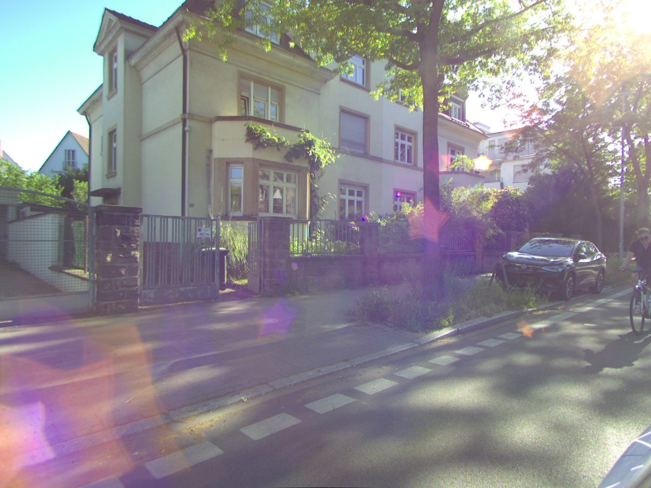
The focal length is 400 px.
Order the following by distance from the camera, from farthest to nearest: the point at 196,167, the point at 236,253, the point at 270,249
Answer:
the point at 196,167 → the point at 236,253 → the point at 270,249

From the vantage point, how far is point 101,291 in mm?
6872

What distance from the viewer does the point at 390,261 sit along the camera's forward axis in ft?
40.0

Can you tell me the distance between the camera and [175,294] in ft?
25.9

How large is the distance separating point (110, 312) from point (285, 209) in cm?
823

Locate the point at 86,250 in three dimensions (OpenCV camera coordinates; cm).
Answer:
(-495, 13, 835)

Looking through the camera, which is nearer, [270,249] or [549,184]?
[270,249]

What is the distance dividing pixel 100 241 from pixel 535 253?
35.2 ft

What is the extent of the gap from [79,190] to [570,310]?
2625cm

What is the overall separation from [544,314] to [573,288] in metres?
2.90

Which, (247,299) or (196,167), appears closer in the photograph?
(247,299)

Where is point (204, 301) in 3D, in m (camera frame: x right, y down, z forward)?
(-2.48, 1.12, 8.26)

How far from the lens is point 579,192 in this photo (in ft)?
83.6

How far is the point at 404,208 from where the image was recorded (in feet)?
61.7

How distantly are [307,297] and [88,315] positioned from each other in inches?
166

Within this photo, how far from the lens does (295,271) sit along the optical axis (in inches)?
382

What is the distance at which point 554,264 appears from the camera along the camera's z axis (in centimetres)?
1060

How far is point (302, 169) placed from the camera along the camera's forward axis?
48.5 ft

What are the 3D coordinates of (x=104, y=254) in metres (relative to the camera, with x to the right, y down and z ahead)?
(-3.75, 0.17, 6.85)

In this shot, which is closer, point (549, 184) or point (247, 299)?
point (247, 299)

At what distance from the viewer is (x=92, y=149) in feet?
71.2

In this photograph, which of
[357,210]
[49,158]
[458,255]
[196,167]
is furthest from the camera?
[49,158]

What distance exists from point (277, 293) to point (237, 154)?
5.94 metres
